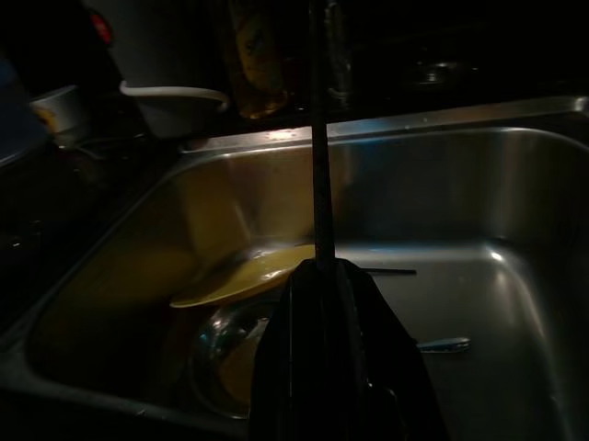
Could you figure out which of the spot at <284, 105> and the spot at <435, 130> is farther away?
=> the spot at <284, 105>
the spot at <138, 57> or the spot at <579, 119> nearer to camera
=> the spot at <579, 119>
Find the depth of the spot at <149, 121>. No need to be exact. Don't use digits.
=> twenty-one inches
Find out if the spot at <263, 136> is farther than 14 inches from the camera
Return a boolean.
=> true
Could you work out the distance between the spot at <23, 344> and the spot at <435, 130>? No need to be exact. Don't use digits.
=> seventeen inches
Need depth of the spot at <23, 344> from the camera. No need to be exact. Don't use digits.
=> twelve inches
need distance the spot at <579, 119> to the spot at <284, 105>
No need to be exact. Don't use digits.
=> thirteen inches
